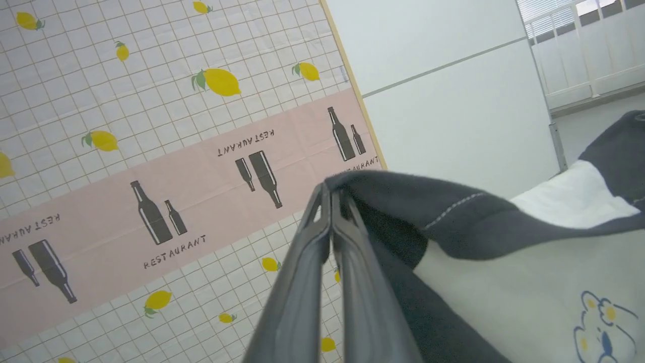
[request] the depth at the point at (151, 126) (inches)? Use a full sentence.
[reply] The distance between the camera and the point at (151, 126) comes out to 26.2 inches.
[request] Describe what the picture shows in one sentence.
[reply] A gripper's grey jaws pinch a piece of dark grey and white fabric in front of a tilted sheet printed with lemons and bottles, with white panels and a railing beyond.
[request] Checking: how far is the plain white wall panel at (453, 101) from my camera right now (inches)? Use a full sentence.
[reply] The plain white wall panel at (453, 101) has a depth from the camera of 47.3 inches.
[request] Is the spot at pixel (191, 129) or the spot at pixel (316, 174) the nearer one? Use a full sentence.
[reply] Between the spot at pixel (191, 129) and the spot at pixel (316, 174), the one closer to the camera is the spot at pixel (191, 129).
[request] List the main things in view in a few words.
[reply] gripper jaws, dark and white fabric, lemon-and-bottle print sheet, white panels, white railing
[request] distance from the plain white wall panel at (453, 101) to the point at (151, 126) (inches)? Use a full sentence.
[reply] Measured point to point, the plain white wall panel at (453, 101) and the point at (151, 126) are 49.4 inches apart.
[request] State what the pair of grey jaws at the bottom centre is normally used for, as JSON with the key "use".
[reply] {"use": "gripping and holding objects"}
